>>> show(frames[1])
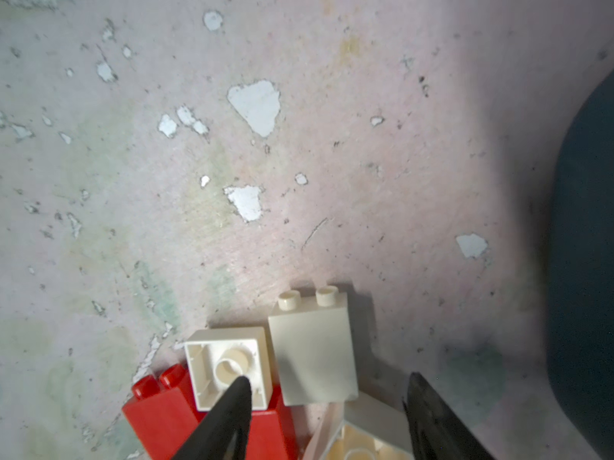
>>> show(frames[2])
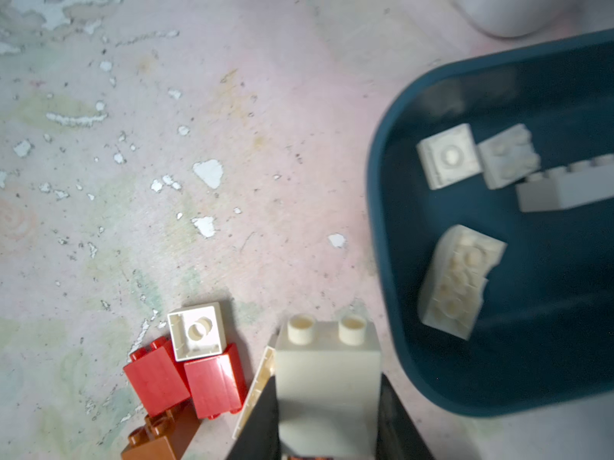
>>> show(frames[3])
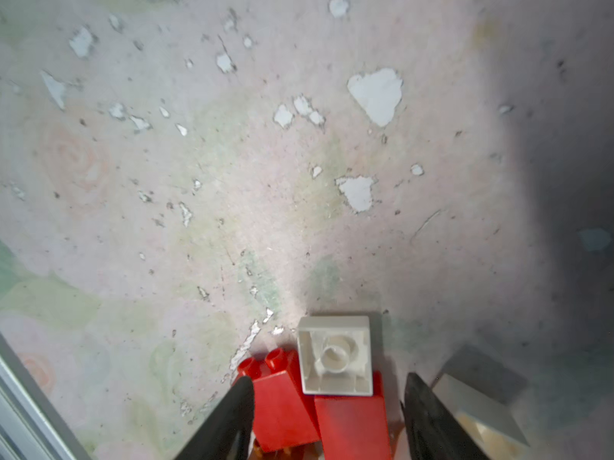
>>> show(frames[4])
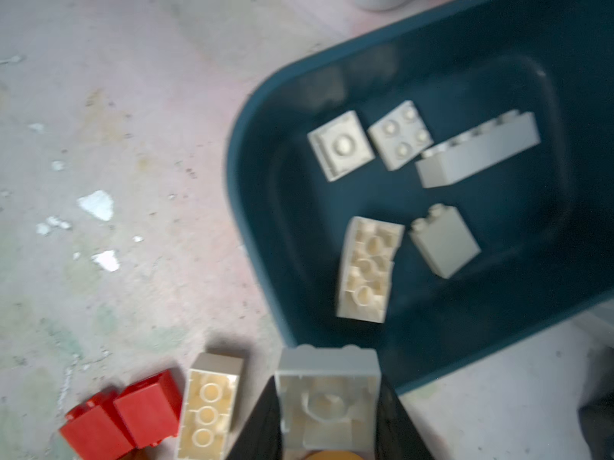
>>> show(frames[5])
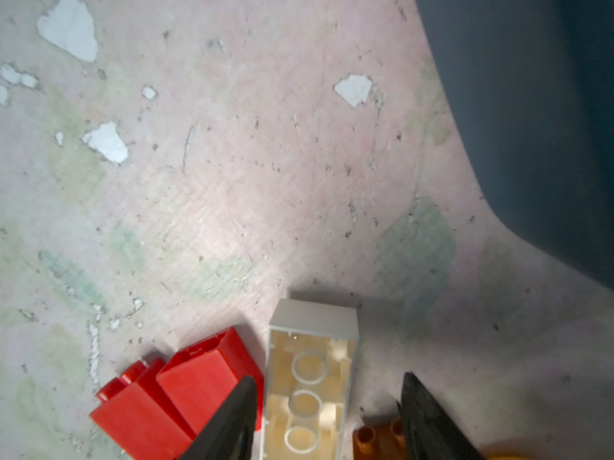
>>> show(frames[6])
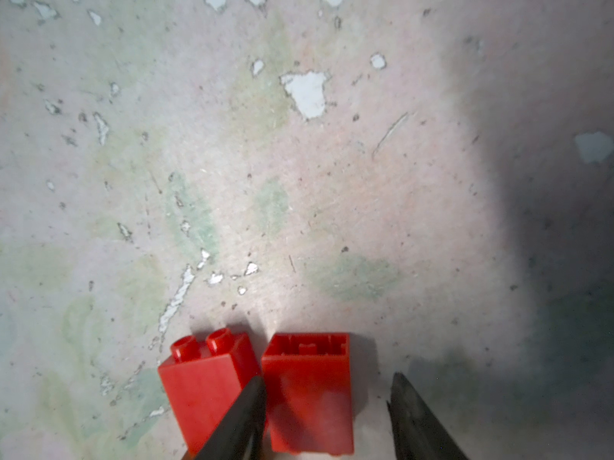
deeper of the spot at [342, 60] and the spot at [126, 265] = the spot at [126, 265]
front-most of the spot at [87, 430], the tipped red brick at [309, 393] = the tipped red brick at [309, 393]
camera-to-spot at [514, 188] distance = 8 centimetres
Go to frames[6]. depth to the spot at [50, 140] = 11 centimetres
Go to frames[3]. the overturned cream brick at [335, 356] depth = 12 centimetres
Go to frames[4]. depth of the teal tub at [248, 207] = 13 centimetres
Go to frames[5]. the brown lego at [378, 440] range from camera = 11 centimetres
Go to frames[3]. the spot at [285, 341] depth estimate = 13 centimetres
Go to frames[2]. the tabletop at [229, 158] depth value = 19 centimetres
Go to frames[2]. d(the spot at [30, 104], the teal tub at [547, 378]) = 36 centimetres
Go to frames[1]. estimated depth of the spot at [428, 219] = 10 centimetres
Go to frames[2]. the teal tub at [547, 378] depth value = 13 centimetres
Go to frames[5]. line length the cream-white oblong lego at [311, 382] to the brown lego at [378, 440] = 5 centimetres
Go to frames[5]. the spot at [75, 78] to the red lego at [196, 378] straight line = 11 centimetres
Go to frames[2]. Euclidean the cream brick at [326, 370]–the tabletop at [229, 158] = 15 centimetres
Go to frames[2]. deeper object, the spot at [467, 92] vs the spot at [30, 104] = the spot at [30, 104]
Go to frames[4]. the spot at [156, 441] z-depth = 19 centimetres
